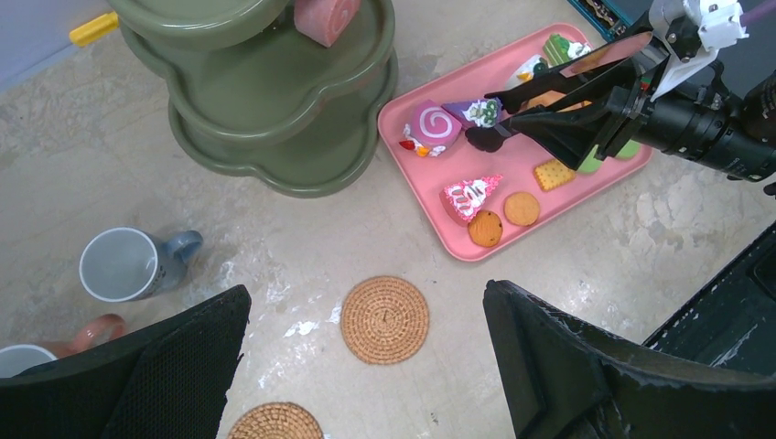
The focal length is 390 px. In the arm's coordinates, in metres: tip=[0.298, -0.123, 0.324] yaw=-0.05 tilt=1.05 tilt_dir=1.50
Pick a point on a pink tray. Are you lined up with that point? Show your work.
Pink tray: pixel (464, 164)
Where the gripper would land if it went straight down: (372, 304)
Gap right in the image ≈ 0.110 m
Gap up in the image ≈ 0.170 m
Image right, in the arm's axes = (cos(yaw), sin(yaw)) = (cos(-0.05), sin(-0.05)) = (0.999, -0.050)
Image up, in the arm's axes = (-sin(yaw), cos(yaw)) = (0.050, 0.999)
Move = gap right × image right + gap up × image up = 0.110 × (0.999, -0.050) + 0.170 × (0.050, 0.999) = (0.118, 0.164) m
New position = tip + move = (0.298, -0.123) + (0.118, 0.164) = (0.416, 0.041) m
Length of the move = √(0.118² + 0.164²) = 0.202 m
Lined up (within 0.02 m)? 0.202 ≥ 0.02, so no
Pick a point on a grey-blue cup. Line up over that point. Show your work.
Grey-blue cup: pixel (133, 267)
Where the gripper would land if it went straight down: (372, 304)
Gap right in the image ≈ -0.254 m
Gap up in the image ≈ 0.034 m
Image right, in the arm's axes = (cos(yaw), sin(yaw)) = (cos(-0.05), sin(-0.05)) = (0.999, -0.050)
Image up, in the arm's axes = (-sin(yaw), cos(yaw)) = (0.050, 0.999)
Move = gap right × image right + gap up × image up = -0.254 × (0.999, -0.050) + 0.034 × (0.050, 0.999) = (-0.252, 0.047) m
New position = tip + move = (0.298, -0.123) + (-0.252, 0.047) = (0.046, -0.076) m
Length of the move = √((-0.252)² + 0.047²) = 0.256 m
Lined up before the move (within 0.02 m)? 0.256 ≥ 0.02, so no
